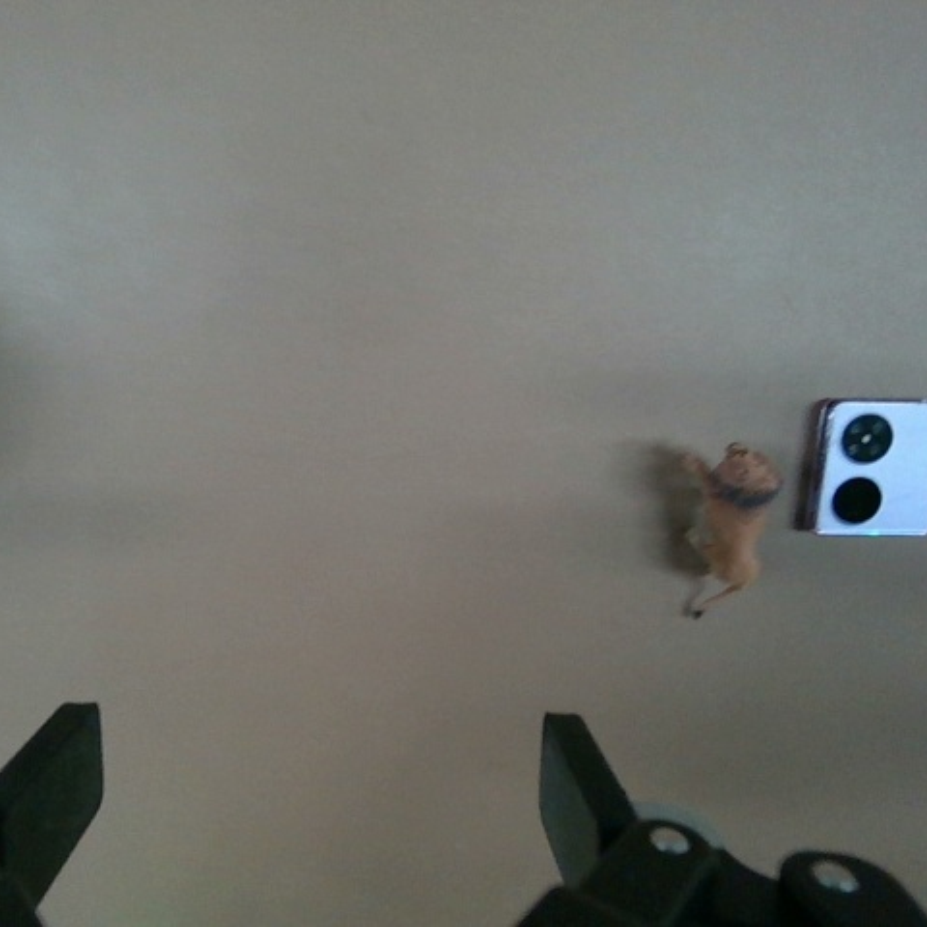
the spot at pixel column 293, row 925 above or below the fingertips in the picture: below
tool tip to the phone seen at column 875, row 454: 445 millimetres
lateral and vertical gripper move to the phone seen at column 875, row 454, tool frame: 324 millimetres right / 47 millimetres up
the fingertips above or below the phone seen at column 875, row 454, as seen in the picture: below
